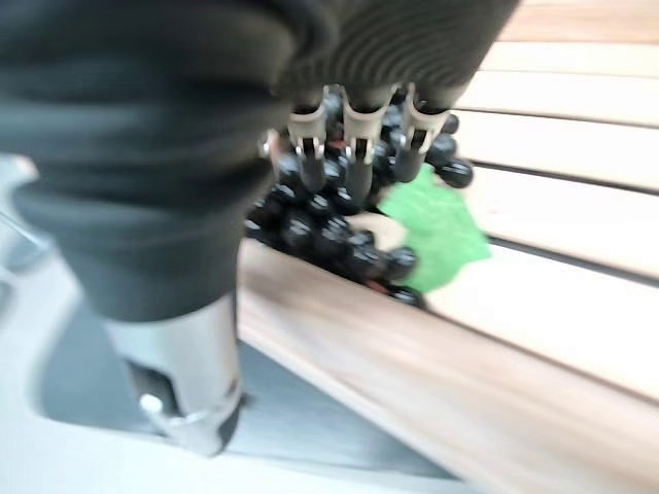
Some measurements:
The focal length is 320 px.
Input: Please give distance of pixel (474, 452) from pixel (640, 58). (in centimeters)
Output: 26.4 cm
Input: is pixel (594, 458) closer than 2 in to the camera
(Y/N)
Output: N
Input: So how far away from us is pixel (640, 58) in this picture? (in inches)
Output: 8.0 in
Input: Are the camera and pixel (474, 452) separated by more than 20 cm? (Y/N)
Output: N
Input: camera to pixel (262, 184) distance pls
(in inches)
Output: 2.5 in
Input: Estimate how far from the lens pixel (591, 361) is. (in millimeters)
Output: 134 mm
